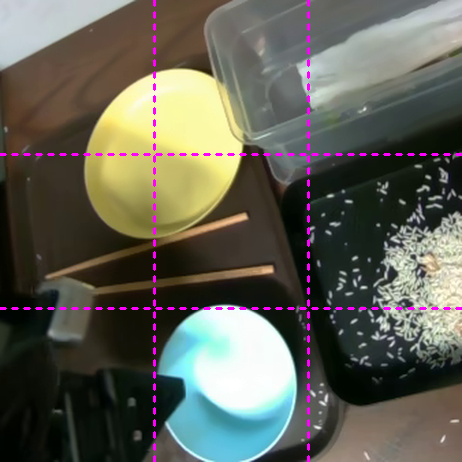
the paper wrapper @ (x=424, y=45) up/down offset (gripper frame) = 4 centimeters up.
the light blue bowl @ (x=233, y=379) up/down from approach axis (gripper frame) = 22 centimeters down.
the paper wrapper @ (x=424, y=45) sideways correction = 14 centimeters to the right.
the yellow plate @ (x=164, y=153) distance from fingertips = 41 centimeters.
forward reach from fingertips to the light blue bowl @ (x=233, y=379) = 22 centimeters.
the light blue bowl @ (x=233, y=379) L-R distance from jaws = 3 centimeters to the left.
